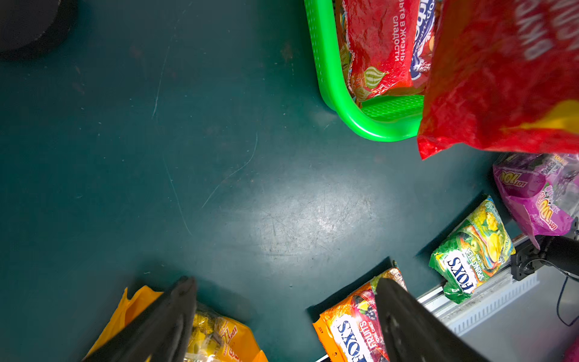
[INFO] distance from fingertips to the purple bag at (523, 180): 43.8 centimeters
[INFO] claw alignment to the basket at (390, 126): 9.4 centimeters to the right, then 4.3 centimeters up
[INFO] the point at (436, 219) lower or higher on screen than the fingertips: higher
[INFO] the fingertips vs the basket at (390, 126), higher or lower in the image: lower
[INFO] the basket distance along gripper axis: 11.9 centimeters
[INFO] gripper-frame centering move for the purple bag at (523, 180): 37.4 centimeters to the right, then 6.2 centimeters down
